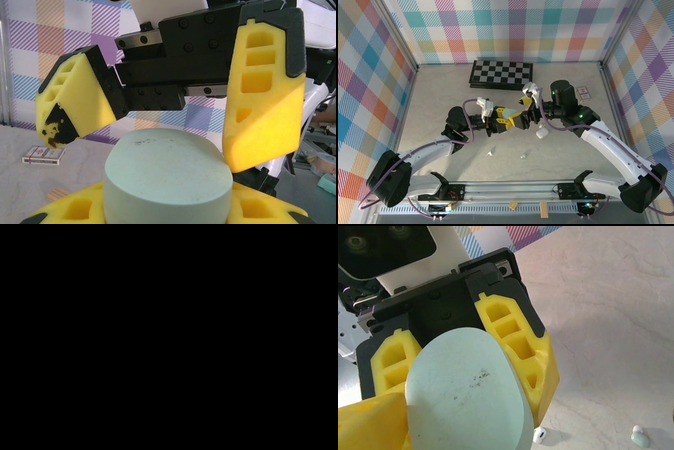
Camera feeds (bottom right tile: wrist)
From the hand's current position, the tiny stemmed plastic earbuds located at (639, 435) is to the right.
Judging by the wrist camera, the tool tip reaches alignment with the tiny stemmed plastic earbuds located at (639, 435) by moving down.
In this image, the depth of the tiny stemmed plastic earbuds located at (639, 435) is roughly 13.2 in.
